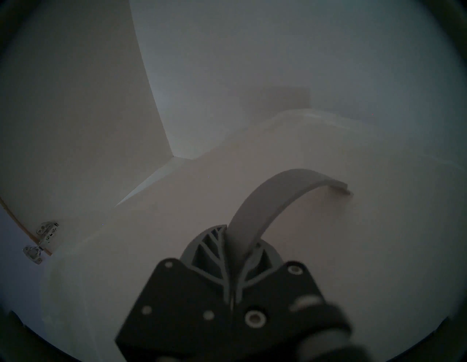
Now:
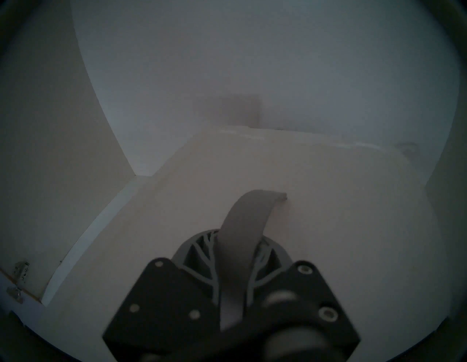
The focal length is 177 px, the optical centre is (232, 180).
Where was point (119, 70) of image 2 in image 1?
[172, 53]
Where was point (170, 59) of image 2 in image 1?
[225, 46]
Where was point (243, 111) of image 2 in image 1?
[291, 103]
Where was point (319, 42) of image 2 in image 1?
[373, 44]
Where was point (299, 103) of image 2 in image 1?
[348, 100]
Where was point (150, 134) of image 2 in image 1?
[194, 118]
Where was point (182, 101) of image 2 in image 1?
[230, 88]
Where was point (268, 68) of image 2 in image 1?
[321, 62]
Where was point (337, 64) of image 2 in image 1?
[388, 67]
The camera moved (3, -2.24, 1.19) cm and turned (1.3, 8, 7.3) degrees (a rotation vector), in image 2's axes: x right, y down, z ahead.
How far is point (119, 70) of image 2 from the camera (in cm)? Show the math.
In image 1: (172, 53)
Lens distortion: too large to triangulate
Depth by eye: about 39.6 cm
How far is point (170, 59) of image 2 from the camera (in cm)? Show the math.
In image 1: (225, 46)
Lens distortion: too large to triangulate
Depth by eye: about 36.0 cm
